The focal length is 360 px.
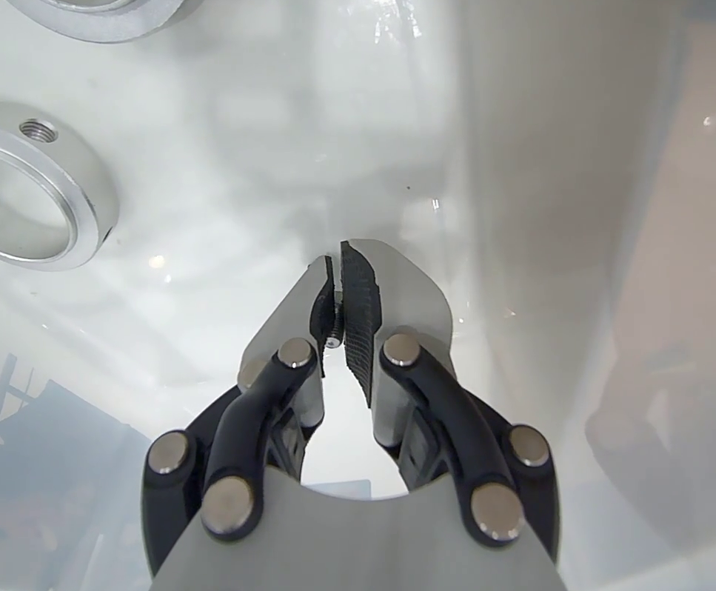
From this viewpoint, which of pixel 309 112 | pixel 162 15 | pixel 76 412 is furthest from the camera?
pixel 76 412

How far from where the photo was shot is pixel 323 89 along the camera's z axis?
0.281 ft

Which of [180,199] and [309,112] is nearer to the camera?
[309,112]

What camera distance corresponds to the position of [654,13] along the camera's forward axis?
0.070 metres

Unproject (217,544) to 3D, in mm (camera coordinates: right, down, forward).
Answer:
(-22, 38, 56)

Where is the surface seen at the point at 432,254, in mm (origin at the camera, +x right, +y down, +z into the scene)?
(25, -15, 125)

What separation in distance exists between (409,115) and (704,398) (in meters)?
0.261

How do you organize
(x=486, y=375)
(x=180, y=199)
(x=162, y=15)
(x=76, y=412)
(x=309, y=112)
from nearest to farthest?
1. (x=162, y=15)
2. (x=309, y=112)
3. (x=180, y=199)
4. (x=486, y=375)
5. (x=76, y=412)

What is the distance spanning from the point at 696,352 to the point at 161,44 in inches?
10.14

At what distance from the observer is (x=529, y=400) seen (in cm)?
20.5

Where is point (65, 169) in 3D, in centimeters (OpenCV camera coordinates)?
(-8.0, -3.4, 9.4)

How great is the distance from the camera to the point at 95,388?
19.9 cm

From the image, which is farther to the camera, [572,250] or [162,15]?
[572,250]

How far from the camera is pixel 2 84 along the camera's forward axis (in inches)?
3.35

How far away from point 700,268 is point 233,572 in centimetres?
17.8

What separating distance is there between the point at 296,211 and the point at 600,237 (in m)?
0.105

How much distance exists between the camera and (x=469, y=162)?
9.8 centimetres

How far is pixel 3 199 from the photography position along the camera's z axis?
0.112 meters

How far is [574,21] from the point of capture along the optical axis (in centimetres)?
7.2

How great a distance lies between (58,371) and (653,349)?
30.1cm

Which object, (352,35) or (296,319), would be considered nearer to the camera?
(352,35)

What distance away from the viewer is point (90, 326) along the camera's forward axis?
0.162 m

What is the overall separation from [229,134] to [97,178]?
4.3 centimetres
